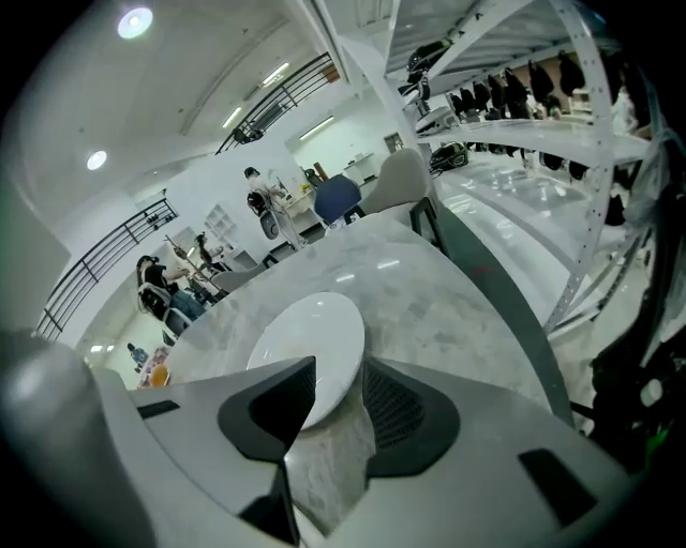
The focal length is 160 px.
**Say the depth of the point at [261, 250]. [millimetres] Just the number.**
3937

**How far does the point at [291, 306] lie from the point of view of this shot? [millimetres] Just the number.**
217

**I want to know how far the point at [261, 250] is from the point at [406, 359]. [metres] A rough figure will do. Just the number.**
4.42

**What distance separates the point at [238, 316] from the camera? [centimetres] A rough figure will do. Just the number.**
33

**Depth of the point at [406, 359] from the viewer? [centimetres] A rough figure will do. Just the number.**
10

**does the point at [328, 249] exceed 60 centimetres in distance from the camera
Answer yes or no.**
no

